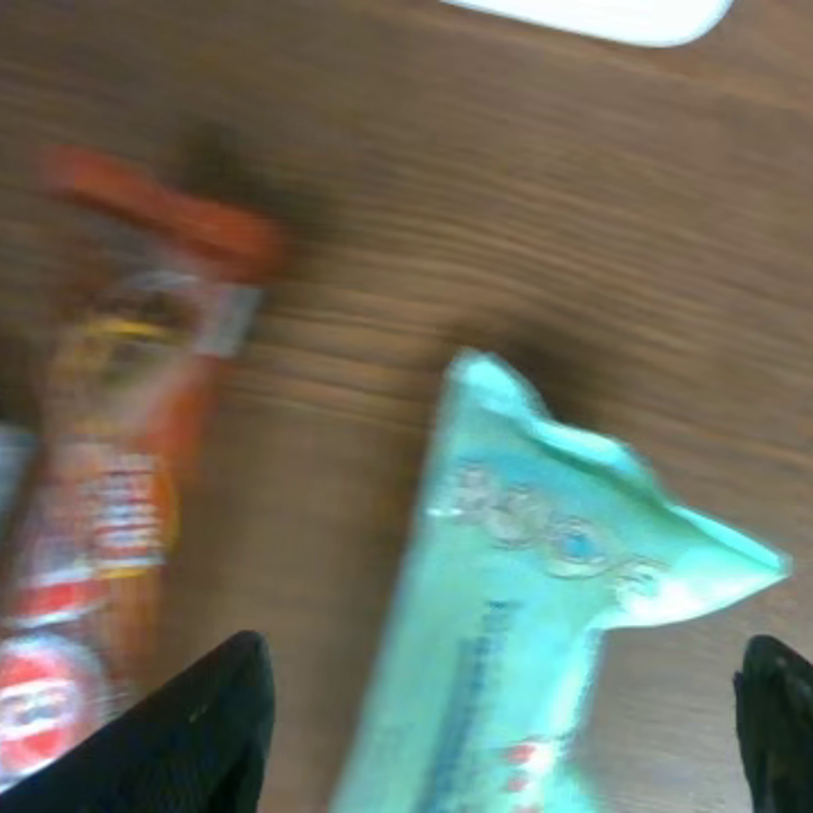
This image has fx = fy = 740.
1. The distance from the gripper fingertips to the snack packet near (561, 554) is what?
5.7 centimetres.
